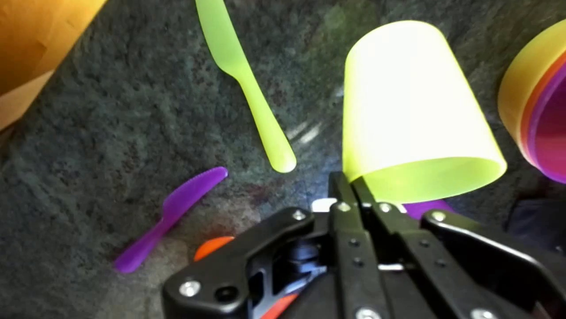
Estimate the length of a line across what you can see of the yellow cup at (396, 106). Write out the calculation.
True size ≈ 10.4 cm
Endpoints: (364, 36), (440, 198)
Size in the image = sqrt((440 - 364)^2 + (198 - 36)^2) = 179 px
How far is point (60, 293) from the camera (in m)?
0.369
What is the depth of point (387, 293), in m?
0.076
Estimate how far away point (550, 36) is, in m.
0.211
